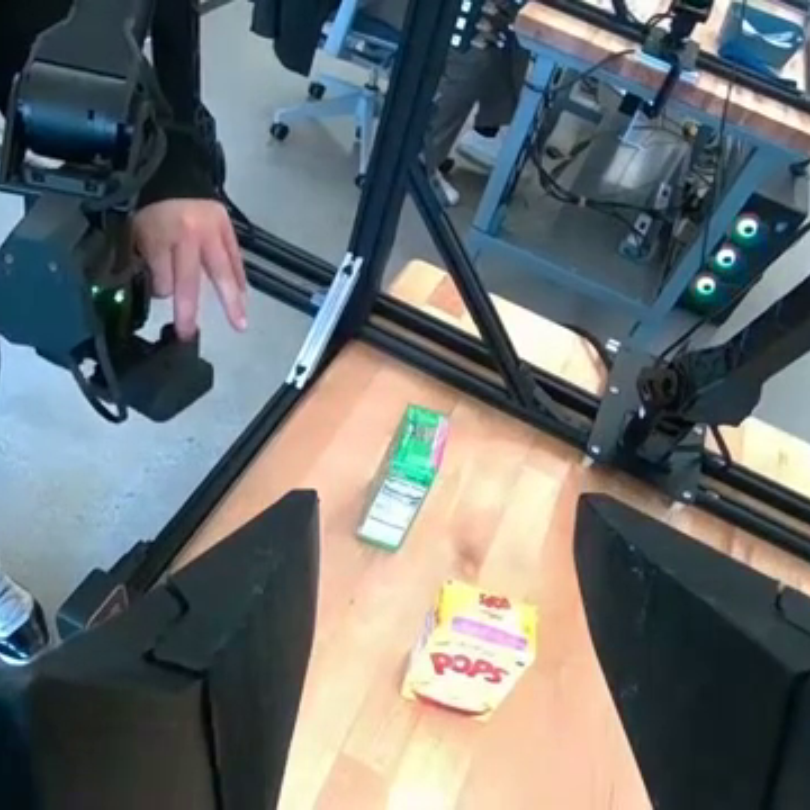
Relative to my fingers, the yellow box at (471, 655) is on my right.
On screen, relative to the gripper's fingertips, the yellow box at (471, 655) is lower.
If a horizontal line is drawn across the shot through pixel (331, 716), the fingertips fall above it.
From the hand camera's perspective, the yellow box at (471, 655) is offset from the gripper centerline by 11.7 inches down.
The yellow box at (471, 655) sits 20.5 inches from the camera.
